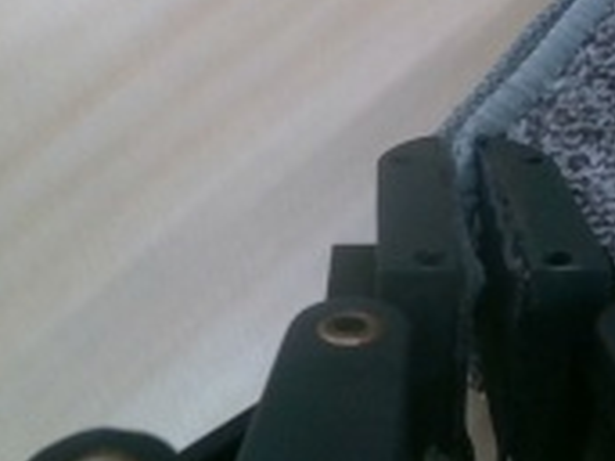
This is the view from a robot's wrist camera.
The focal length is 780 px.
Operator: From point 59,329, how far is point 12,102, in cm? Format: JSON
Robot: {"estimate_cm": 4.8}
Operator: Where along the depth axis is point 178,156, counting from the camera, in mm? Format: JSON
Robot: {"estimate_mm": 153}
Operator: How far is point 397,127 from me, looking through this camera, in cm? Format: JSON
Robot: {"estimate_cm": 15.6}
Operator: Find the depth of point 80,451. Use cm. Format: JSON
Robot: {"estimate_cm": 6.4}
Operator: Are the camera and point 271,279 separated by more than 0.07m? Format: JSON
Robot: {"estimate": true}
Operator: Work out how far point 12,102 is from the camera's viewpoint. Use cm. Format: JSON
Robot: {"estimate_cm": 15.7}
